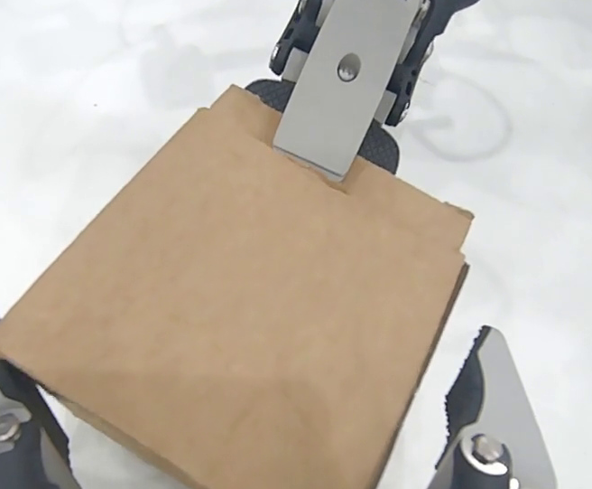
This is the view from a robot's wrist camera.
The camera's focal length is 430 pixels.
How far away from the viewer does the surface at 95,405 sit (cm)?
8.0
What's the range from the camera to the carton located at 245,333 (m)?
0.096
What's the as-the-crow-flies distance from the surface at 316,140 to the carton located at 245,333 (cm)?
5.7
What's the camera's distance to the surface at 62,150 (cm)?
20.4
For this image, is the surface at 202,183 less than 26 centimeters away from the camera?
Yes
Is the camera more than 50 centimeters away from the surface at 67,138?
No
